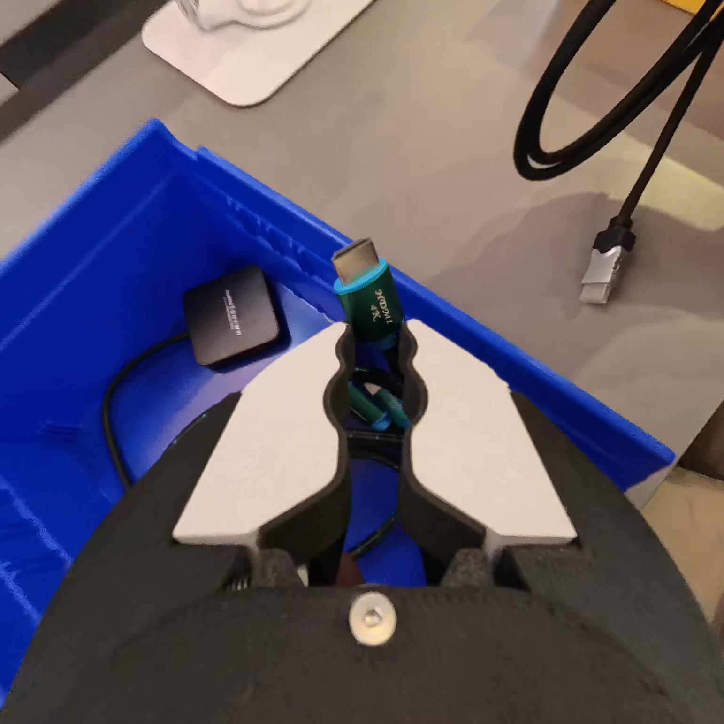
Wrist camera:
<question>The grey table at column 413, row 140 is it farther from camera than the green HDMI plug at column 366, row 291?</question>
<answer>yes</answer>
<question>How far is the grey table at column 413, row 140 located from the small black box at column 235, row 316? Report lengths in meters.</question>
<answer>0.198 metres</answer>
<question>distance camera the small black box at column 235, row 316
Report lengths in meters.</question>
<answer>0.262 metres</answer>
<question>I need to know which is nearer the camera, the silver plug at column 605, row 267 or the blue bin at column 72, row 247.</question>
<answer>the blue bin</answer>
<question>What is the distance between the camera and the point at column 537, row 158? Report lengths in meters.</question>
<answer>0.196 metres</answer>
<question>Camera-wise, the point at column 483, row 63 or the point at column 206, row 471, which is closer?</question>
<answer>the point at column 206, row 471</answer>
